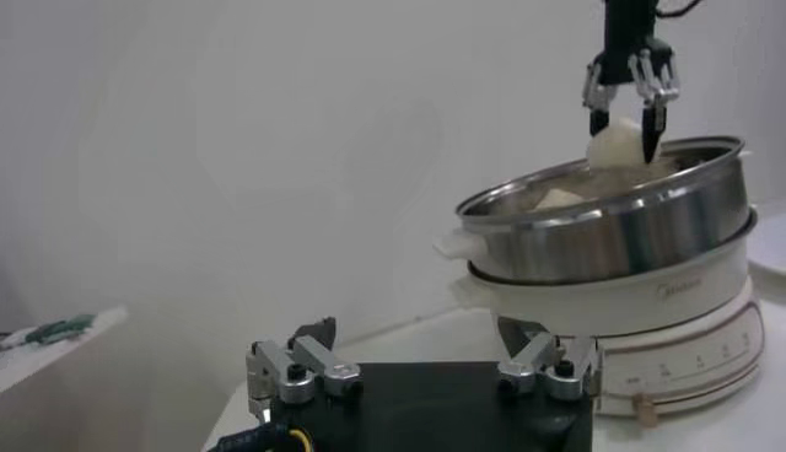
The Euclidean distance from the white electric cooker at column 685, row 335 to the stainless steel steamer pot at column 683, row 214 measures 4.3 inches.
